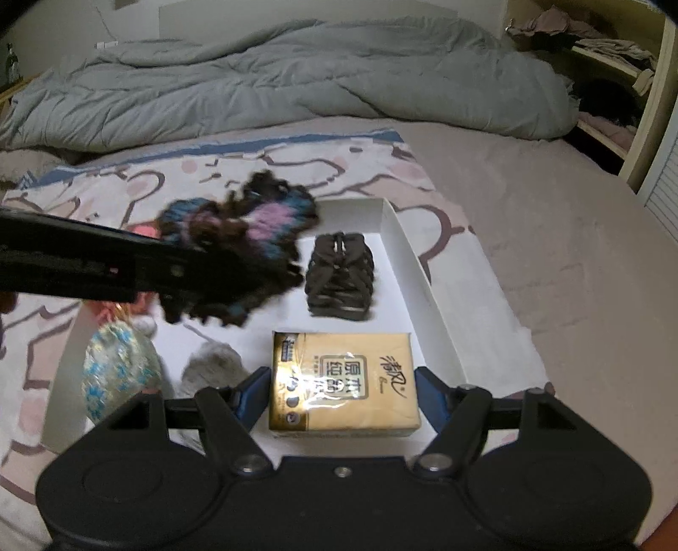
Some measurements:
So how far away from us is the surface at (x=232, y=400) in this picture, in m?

~0.099 m

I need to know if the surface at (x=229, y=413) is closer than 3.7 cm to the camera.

no

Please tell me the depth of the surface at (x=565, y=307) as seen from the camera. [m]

~0.326 m

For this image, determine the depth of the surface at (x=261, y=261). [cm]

~13.9 cm

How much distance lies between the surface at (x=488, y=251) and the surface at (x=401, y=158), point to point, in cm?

~23.1 cm

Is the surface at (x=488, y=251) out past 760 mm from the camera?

no

